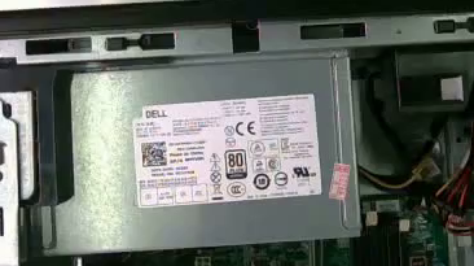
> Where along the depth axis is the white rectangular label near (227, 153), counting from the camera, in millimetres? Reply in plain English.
The range from the camera to the white rectangular label near (227, 153) is 216 millimetres.
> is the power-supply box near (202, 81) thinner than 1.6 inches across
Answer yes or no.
No
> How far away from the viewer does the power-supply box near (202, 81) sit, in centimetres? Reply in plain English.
The power-supply box near (202, 81) lies at roughly 21.7 centimetres from the camera.
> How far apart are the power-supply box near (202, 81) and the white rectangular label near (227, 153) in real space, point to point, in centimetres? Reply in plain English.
As the crow flies, the power-supply box near (202, 81) to the white rectangular label near (227, 153) is 3.2 centimetres.
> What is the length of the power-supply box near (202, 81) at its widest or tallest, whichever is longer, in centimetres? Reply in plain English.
Taking its longest dimension, the power-supply box near (202, 81) measures about 11.7 centimetres.
